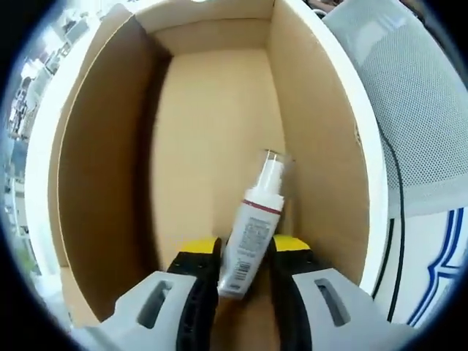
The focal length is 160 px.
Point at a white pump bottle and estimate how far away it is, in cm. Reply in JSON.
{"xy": [252, 232], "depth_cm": 9.7}
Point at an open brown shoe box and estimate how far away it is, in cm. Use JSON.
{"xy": [110, 168], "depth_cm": 9.1}
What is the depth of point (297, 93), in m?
0.097
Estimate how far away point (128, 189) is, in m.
0.113
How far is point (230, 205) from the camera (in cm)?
12.7
